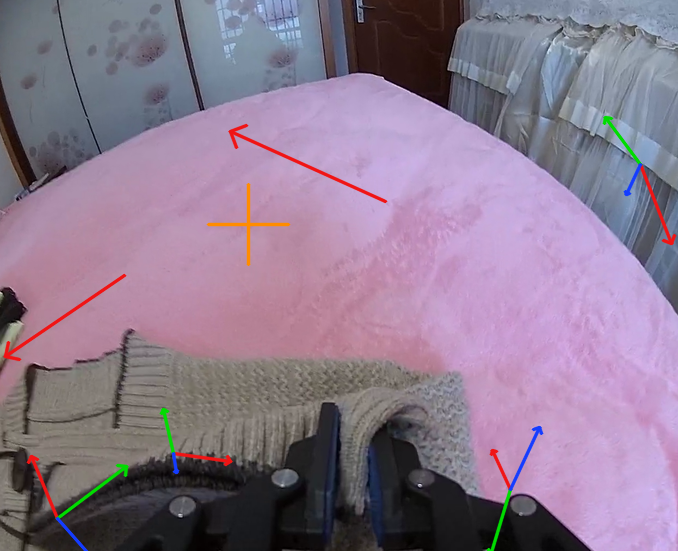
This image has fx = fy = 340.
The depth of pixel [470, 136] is forty-six centimetres.
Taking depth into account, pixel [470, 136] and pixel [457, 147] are six centimetres apart.
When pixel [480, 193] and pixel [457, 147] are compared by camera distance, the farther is pixel [457, 147].
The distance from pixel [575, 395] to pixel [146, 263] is forty-one centimetres.
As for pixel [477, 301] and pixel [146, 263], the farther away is pixel [146, 263].
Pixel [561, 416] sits fifteen centimetres from the camera.
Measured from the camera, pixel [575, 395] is sixteen centimetres away.
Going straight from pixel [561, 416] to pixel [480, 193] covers twenty-five centimetres.
